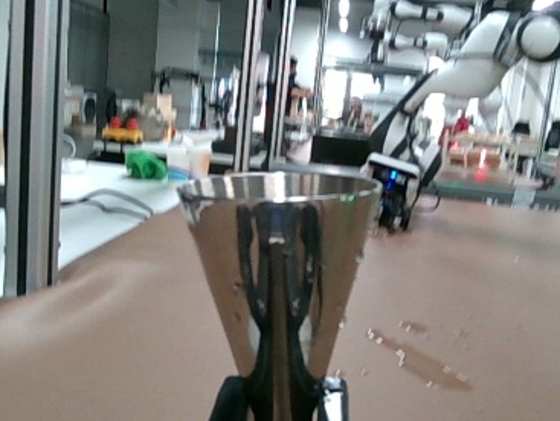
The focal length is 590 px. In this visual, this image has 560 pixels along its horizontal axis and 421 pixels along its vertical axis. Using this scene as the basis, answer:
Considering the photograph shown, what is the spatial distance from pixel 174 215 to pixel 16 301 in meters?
0.545

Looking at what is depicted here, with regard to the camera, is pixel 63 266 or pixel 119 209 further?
pixel 119 209

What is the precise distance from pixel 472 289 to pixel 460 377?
315 mm

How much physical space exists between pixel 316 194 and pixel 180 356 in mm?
429

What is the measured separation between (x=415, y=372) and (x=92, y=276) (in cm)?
40.6

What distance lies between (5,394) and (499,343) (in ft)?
1.592

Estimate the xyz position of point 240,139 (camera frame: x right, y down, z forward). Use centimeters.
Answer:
(-11.4, -21.0, 176.3)

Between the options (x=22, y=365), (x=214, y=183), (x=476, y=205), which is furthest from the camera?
(x=476, y=205)

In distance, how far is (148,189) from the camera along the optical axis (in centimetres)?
145.8

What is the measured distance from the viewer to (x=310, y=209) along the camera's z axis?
11.9 cm

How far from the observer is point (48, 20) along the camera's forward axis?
0.536 metres

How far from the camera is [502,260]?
103.0 centimetres

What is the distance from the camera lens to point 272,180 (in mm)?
157

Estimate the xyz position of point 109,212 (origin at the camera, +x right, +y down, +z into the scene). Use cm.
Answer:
(-32.6, 0.4, 116.0)

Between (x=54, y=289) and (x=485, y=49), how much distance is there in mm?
932

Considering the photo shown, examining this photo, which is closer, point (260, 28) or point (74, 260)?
point (74, 260)

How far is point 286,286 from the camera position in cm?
12.2

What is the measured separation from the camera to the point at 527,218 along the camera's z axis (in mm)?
1503

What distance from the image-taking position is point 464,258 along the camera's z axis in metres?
1.018

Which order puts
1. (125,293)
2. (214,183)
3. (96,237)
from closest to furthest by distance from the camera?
(214,183) < (125,293) < (96,237)

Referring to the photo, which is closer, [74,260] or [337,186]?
[337,186]

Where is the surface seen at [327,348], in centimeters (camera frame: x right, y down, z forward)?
(1.1, 3.1, 13.4)

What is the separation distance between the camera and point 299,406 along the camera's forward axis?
136mm
